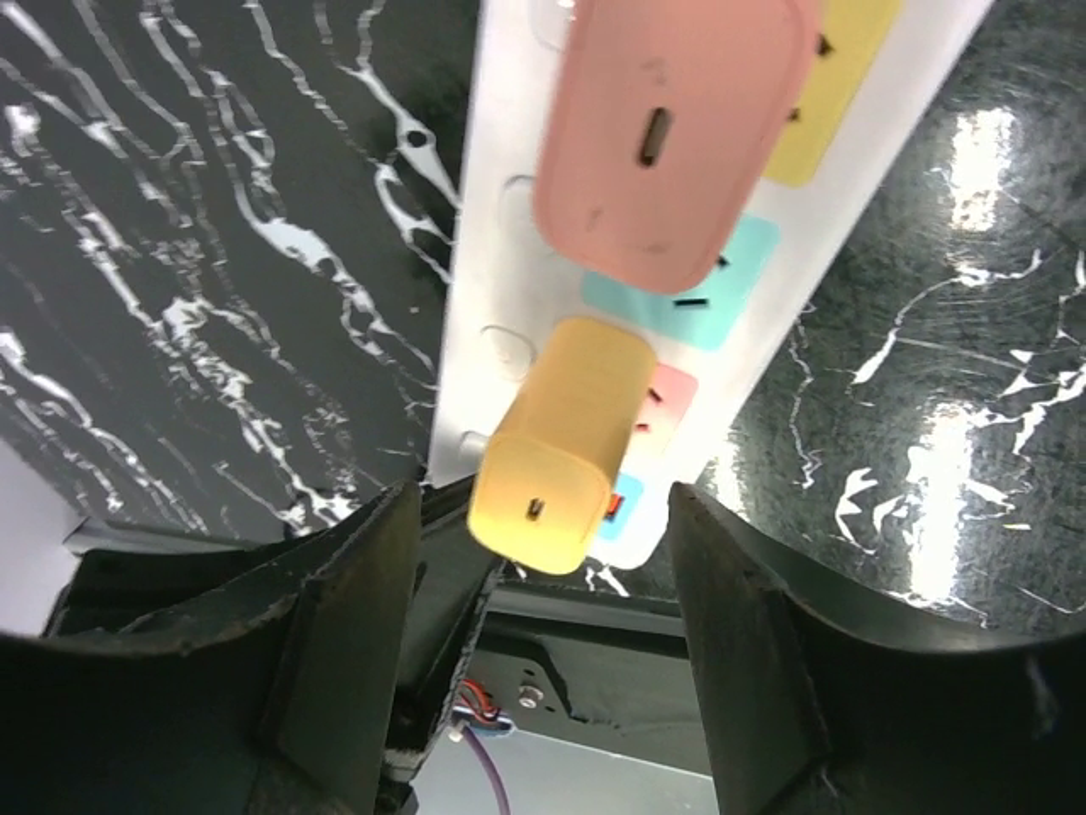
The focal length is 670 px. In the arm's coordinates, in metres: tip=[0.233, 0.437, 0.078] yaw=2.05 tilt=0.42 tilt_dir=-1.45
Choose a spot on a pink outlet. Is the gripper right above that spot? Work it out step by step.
Pink outlet: pixel (672, 389)
Going straight down, the gripper lands at: (629, 341)
Offset right in the image ~ 0.020 m
Offset up in the image ~ 0.010 m, after correcting for the viewing angle (in raw pixels, the point is below the landing spot)
Image right, in the arm's axes = (cos(yaw), sin(yaw)) = (cos(2.05), sin(2.05)) = (-0.461, 0.887)
Image up, in the arm's axes = (-sin(yaw), cos(yaw)) = (-0.887, -0.461)
Move = offset right * image right + offset up * image up = 0.020 * (-0.461, 0.887) + 0.010 * (-0.887, -0.461) = (-0.018, 0.013) m
New position = tip + move = (0.233, 0.437) + (-0.018, 0.013) = (0.215, 0.450) m
Length of the move = sqrt((-0.018)**2 + 0.013**2) = 0.022 m
Lined up (within 0.02 m)? 0.022 >= 0.02, so no
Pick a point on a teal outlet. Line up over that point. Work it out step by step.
Teal outlet: pixel (699, 318)
Going straight down, the gripper lands at: (629, 341)
Offset right in the image ~ 0.023 m
Offset up in the image ~ 0.032 m
Image right, in the arm's axes = (cos(yaw), sin(yaw)) = (cos(2.05), sin(2.05)) = (-0.461, 0.887)
Image up, in the arm's axes = (-sin(yaw), cos(yaw)) = (-0.887, -0.461)
Move = offset right * image right + offset up * image up = 0.023 * (-0.461, 0.887) + 0.032 * (-0.887, -0.461) = (-0.039, 0.006) m
New position = tip + move = (0.233, 0.437) + (-0.039, 0.006) = (0.194, 0.443) m
Length of the move = sqrt((-0.039)**2 + 0.006**2) = 0.039 m
Already lined up (within 0.02 m)? 0.039 >= 0.02, so no
